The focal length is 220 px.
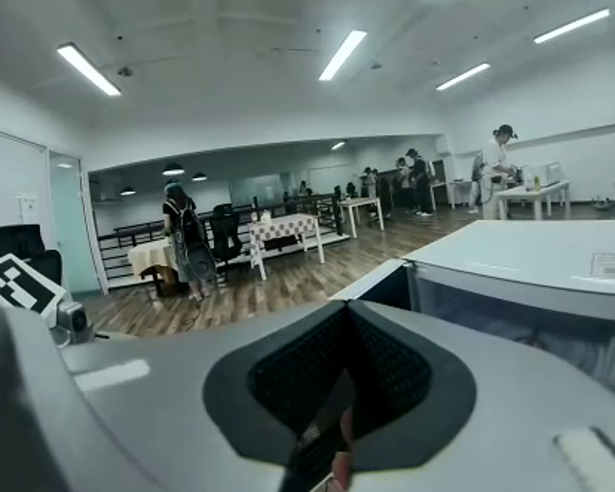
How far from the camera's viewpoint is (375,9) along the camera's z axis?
6.186 feet

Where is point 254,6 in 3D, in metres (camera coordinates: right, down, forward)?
(-0.856, -2.949, 1.879)

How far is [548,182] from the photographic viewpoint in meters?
1.48

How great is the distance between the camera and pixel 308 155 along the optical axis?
5.47m

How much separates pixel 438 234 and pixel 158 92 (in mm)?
5669

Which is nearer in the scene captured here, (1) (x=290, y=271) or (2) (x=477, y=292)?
(2) (x=477, y=292)

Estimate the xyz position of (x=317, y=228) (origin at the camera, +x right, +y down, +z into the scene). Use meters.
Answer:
(0.137, -0.257, 3.294)

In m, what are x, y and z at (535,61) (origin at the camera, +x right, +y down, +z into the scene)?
(4.205, -3.247, 1.895)

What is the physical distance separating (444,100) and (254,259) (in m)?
5.79

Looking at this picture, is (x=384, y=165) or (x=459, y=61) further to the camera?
(x=384, y=165)

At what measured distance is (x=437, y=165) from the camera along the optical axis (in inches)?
197.88

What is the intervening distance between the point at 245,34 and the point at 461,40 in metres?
3.64

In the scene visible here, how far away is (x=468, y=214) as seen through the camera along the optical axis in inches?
161.75

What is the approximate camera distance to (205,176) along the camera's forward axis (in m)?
5.33

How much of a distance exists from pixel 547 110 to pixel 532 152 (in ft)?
3.00

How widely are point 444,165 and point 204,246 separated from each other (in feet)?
18.75

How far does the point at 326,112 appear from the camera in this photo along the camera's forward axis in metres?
3.89

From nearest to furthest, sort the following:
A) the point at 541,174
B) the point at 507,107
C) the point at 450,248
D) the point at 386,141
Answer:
the point at 450,248
the point at 541,174
the point at 507,107
the point at 386,141

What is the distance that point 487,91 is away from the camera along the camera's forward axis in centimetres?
311.7

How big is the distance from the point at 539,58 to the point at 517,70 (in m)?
0.54

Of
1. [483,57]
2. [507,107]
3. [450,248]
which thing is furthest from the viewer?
[507,107]

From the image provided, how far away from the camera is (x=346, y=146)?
540.0 centimetres

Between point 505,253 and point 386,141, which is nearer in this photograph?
point 505,253
